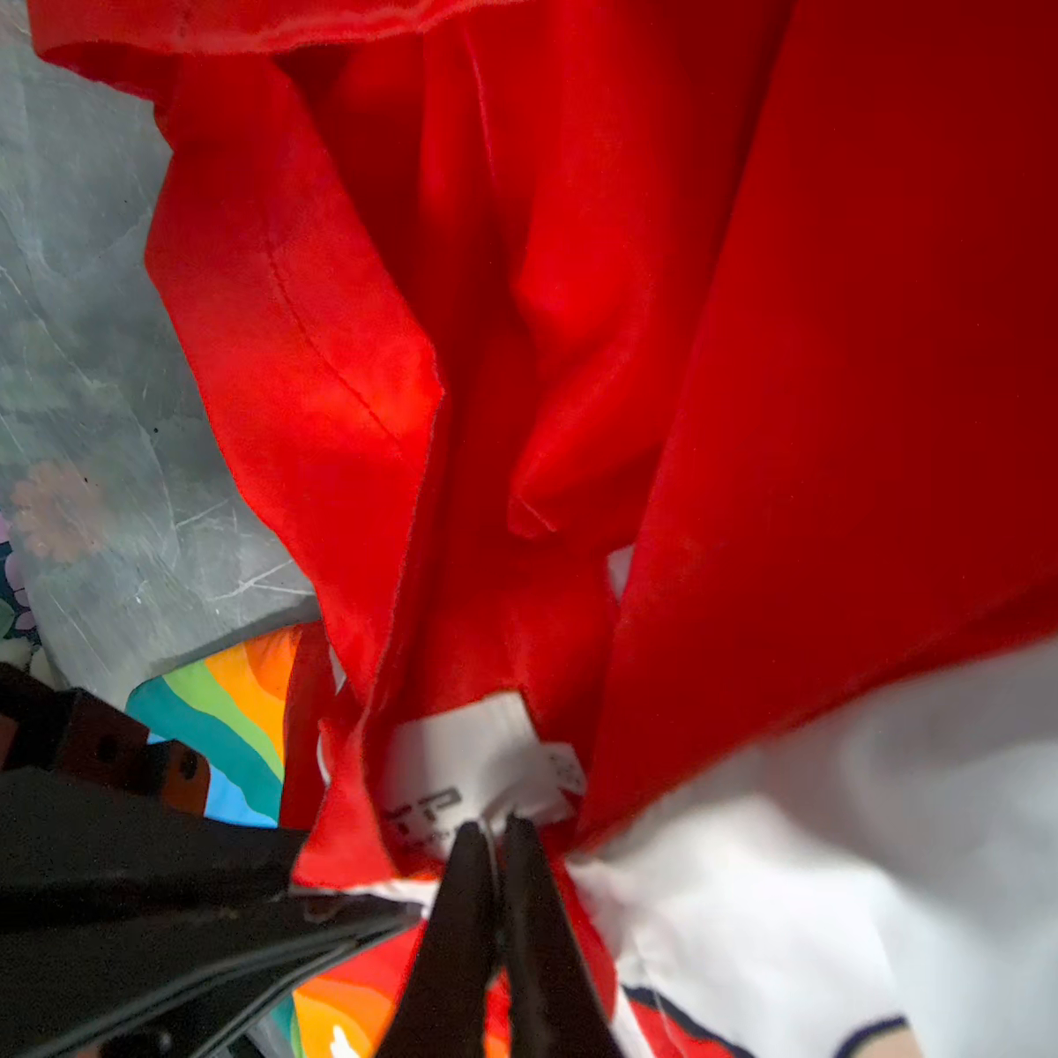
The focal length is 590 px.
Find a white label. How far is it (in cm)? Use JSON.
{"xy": [472, 765], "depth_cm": 9.8}
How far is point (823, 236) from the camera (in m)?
0.08
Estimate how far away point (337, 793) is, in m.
0.10
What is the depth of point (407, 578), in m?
0.10
